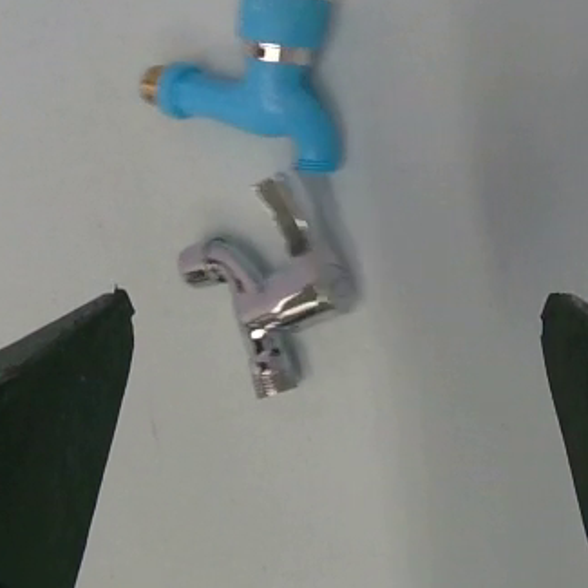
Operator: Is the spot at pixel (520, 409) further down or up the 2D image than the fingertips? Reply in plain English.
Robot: The spot at pixel (520, 409) is further down in the 2D image.
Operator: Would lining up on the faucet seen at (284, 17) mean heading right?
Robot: no
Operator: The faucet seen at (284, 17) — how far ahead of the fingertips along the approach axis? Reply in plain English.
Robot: The axial distance from the jaws to the faucet seen at (284, 17) is 0.178 metres.
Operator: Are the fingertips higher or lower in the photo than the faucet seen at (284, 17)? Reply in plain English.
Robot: In the photo, the fingertips appear lower than the faucet seen at (284, 17).
